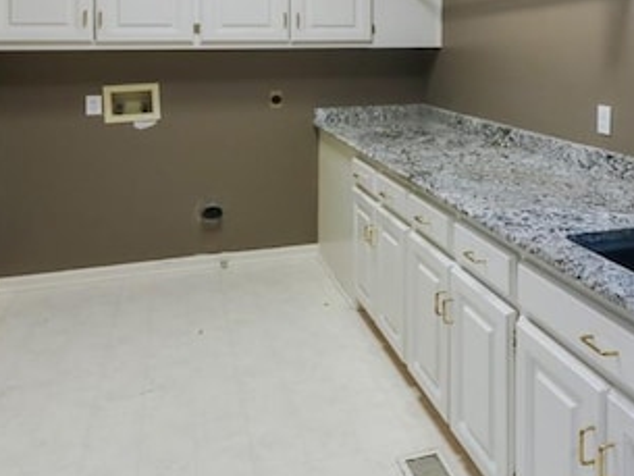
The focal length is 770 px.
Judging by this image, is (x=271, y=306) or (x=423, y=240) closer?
(x=423, y=240)

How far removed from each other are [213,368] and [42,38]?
6.57 ft

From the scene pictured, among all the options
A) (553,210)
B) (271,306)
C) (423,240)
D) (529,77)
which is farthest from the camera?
(271,306)

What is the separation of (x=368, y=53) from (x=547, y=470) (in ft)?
11.5

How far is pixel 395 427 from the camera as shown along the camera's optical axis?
2.74 meters

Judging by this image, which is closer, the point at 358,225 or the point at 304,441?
the point at 304,441

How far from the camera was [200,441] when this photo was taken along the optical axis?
274 cm

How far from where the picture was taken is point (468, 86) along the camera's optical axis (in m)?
4.13

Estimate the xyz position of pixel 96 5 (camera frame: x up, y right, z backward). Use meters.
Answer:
(1.21, -1.12, -4.21)

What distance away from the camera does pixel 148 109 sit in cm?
469

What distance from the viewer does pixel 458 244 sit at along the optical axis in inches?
90.6

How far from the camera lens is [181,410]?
118 inches

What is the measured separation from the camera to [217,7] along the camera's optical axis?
434 centimetres

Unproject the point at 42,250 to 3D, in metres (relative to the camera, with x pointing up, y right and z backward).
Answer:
(-0.07, -1.54, -4.66)

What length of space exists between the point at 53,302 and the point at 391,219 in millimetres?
2188

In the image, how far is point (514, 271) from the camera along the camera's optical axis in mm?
1894

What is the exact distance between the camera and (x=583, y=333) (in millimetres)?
1538

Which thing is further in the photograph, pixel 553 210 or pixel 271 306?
pixel 271 306

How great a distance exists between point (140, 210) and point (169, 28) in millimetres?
1103

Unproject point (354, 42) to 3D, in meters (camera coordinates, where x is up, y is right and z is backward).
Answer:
(1.14, 0.23, -4.51)

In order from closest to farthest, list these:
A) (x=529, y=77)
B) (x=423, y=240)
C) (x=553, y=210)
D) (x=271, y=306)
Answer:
1. (x=553, y=210)
2. (x=423, y=240)
3. (x=529, y=77)
4. (x=271, y=306)

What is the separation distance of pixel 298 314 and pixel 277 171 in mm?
1211

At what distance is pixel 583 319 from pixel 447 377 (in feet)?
3.16
